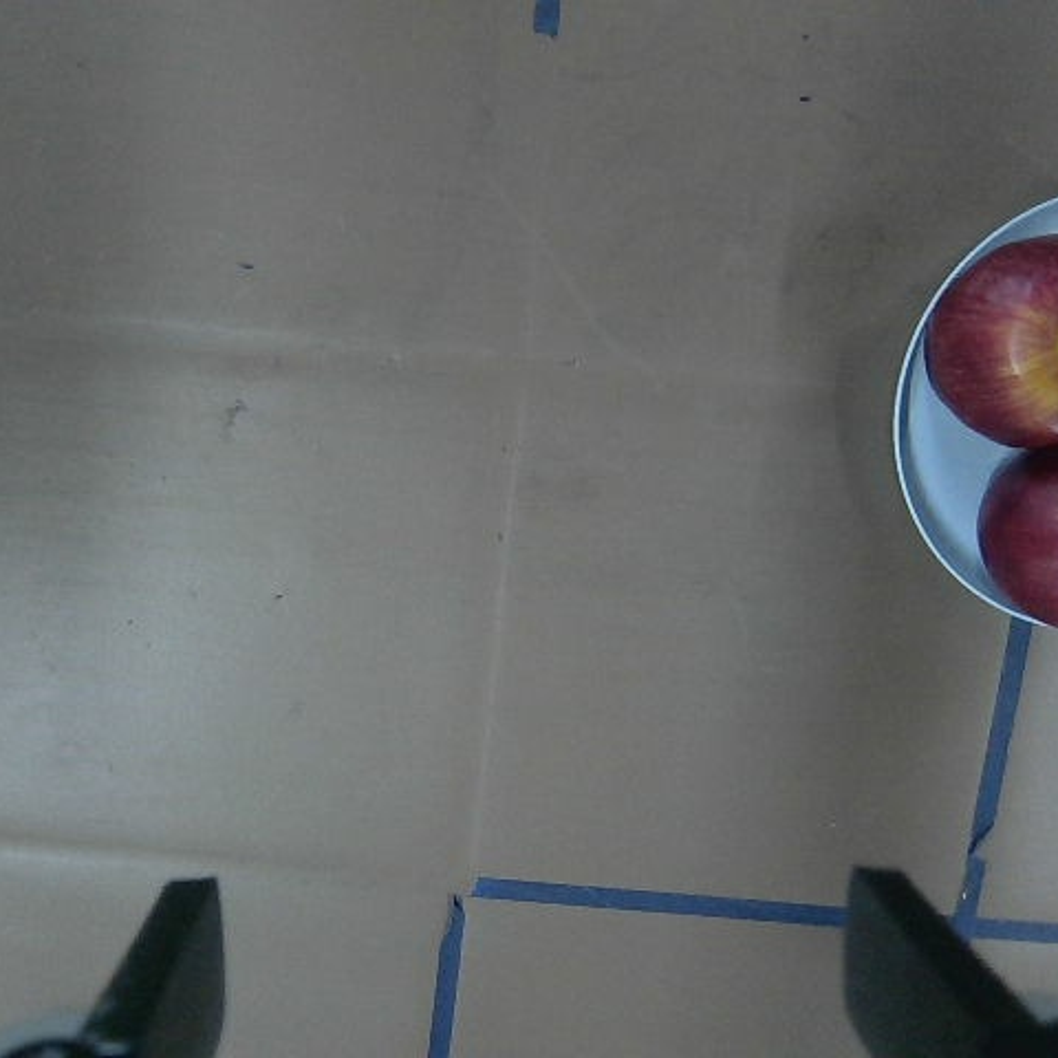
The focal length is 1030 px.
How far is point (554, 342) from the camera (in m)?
0.434
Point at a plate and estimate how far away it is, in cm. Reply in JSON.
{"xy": [944, 457], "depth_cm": 43.6}
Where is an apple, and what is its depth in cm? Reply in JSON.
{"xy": [1043, 331], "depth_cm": 36.6}
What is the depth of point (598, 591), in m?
0.451
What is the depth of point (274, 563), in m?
0.448
